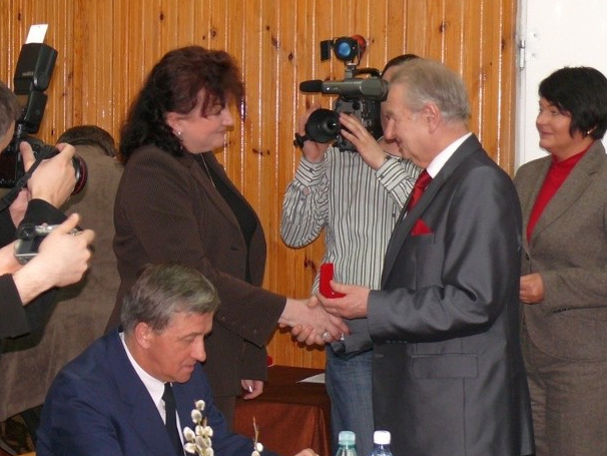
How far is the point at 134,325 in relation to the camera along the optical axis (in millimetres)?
2406

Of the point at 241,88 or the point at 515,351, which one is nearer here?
the point at 515,351

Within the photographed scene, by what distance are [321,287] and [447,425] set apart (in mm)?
587

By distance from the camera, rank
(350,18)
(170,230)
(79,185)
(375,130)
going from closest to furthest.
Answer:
(79,185) → (170,230) → (375,130) → (350,18)

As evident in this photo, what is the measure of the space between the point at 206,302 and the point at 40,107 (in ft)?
2.13

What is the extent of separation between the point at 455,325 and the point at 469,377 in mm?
138

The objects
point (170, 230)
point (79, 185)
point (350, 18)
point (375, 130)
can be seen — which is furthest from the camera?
point (350, 18)

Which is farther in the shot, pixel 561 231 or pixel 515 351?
pixel 561 231

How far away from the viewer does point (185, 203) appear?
2.76 metres

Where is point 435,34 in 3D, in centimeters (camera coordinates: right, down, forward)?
(49, -73, 370)

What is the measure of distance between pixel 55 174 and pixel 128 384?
55cm

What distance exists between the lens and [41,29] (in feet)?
6.96

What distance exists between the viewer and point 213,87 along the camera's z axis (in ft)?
9.29

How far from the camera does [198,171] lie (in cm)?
285

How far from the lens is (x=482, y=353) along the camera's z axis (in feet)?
7.68

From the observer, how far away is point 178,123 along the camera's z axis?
9.31ft

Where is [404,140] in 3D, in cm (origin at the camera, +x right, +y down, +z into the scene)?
(26, -22, 251)

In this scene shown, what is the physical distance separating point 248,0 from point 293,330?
174 cm

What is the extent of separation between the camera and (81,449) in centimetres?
218

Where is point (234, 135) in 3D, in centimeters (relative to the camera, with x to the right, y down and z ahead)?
(-29, -39, 414)

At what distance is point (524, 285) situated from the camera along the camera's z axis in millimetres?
2998

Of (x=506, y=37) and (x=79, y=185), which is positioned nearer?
(x=79, y=185)

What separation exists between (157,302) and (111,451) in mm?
401
